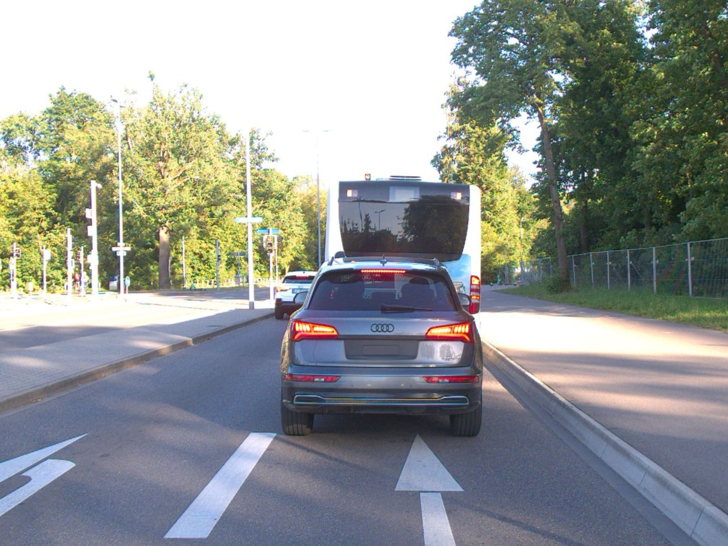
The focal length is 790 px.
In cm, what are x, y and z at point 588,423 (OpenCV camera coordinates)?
(214, 136, 747)

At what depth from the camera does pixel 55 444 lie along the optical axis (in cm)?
718

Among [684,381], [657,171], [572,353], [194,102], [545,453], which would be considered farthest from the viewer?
[194,102]

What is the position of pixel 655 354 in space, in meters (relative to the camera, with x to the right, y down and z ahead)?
(4.55, 1.21, 12.17)

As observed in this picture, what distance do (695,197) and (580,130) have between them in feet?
41.6

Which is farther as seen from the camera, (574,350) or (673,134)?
(673,134)

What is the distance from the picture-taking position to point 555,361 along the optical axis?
11985mm

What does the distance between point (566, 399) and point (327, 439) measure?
307 cm

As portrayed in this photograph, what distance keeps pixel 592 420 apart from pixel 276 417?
3274 millimetres

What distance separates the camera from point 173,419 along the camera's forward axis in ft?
27.5

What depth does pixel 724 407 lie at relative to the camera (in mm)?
7587

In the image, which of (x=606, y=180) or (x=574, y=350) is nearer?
(x=574, y=350)

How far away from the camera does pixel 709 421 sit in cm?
700

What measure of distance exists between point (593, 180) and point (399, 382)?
4310 centimetres

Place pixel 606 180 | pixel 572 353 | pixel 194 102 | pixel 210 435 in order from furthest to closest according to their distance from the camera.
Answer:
pixel 194 102
pixel 606 180
pixel 572 353
pixel 210 435

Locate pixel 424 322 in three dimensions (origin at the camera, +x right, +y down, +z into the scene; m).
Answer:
(0.51, 0.40, 6.69)

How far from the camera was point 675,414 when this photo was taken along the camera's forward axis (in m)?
7.38

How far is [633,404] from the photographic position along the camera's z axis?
8029mm

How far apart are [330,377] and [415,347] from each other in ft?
2.53

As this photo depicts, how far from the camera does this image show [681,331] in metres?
15.8

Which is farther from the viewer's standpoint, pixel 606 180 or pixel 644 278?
pixel 606 180

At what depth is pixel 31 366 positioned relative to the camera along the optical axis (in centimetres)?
1189

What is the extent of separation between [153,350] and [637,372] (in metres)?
8.53
